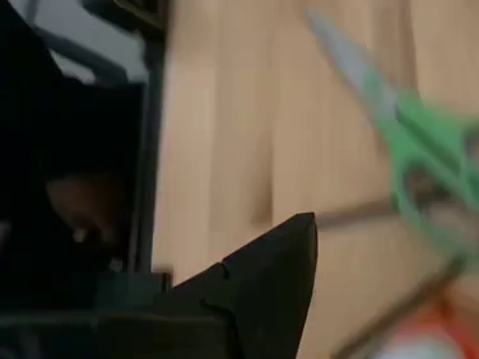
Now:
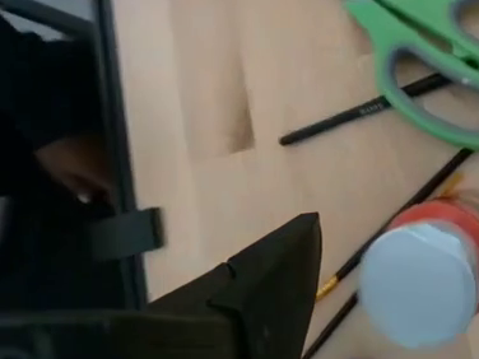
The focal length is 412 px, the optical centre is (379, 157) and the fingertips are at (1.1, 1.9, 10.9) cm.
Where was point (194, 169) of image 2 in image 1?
[211, 236]
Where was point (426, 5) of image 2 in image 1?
[441, 129]
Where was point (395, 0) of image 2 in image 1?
[415, 119]
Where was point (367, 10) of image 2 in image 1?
[389, 124]
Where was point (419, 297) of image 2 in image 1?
out of view
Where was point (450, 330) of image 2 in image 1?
out of view
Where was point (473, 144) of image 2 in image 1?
[468, 258]
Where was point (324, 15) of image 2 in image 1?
[350, 122]
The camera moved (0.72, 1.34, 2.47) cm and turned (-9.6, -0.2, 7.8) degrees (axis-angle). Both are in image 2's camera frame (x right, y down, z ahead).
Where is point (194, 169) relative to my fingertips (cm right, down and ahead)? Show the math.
In image 1: (211, 236)
Lens distortion: small
Without the rotation = (211, 236) rotated by (9.6, 0.2, -7.8) degrees = (224, 187)
Parallax in x = 224 - 194 = 30 px
Pixels from centre = 224 - 379 = -155 px
Depth = (focal length · move right - pixels from centre · move ahead) / parallax = (412 · 0.72 - (-155) · 2.47) / 30 = (296.64 - (-382.85)) / 30 = 679.49 / 30 = 22.6 cm
Right of the camera = (x - centre x) · depth / focal length = (194 - 379) · 22.6 / 412 = -10.1 cm
Down from the camera = (y - centre y) · depth / focal length = (169 - 157) · 22.6 / 412 = 0.7 cm
Offset = (right, down, depth) - fingertips = (-10.1, 0.7, 22.6) - (1.1, 1.9, 10.9) = (-11.2, -1.2, 11.7) cm
Between the fingers? no
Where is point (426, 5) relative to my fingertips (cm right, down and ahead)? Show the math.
In image 1: (441, 129)
Lens distortion: small
Without the rotation = (441, 129) rotated by (9.6, 0.2, -7.8) degrees = (435, 50)
Parallax in y = 50 - 5 = 45 px
Pixels from centre = 50 - 157 = -107 px
Depth = (focal length · move down - pixels from centre · move ahead) / parallax = (412 · 1.34 - (-107) · 2.47) / 45 = (552.08 - (-264.29)) / 45 = 816.37 / 45 = 18.1 cm
Right of the camera = (x - centre x) · depth / focal length = (426 - 379) · 18.1 / 412 = 2.1 cm
Down from the camera = (y - centre y) · depth / focal length = (5 - 157) · 18.1 / 412 = -6.7 cm
Offset = (right, down, depth) - fingertips = (2.1, -6.7, 18.1) - (1.1, 1.9, 10.9) = (1.0, -8.6, 7.2) cm
Between the fingers? no
